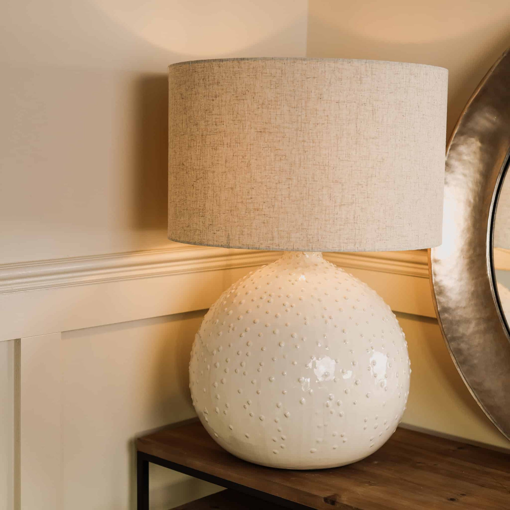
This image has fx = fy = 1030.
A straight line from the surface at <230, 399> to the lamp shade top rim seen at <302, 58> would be 0.5 metres long.
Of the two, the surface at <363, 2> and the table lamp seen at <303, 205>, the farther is the surface at <363, 2>.
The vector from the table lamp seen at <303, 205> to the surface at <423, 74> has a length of 0.3 metres.
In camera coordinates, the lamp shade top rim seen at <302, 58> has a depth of 1.5 metres.
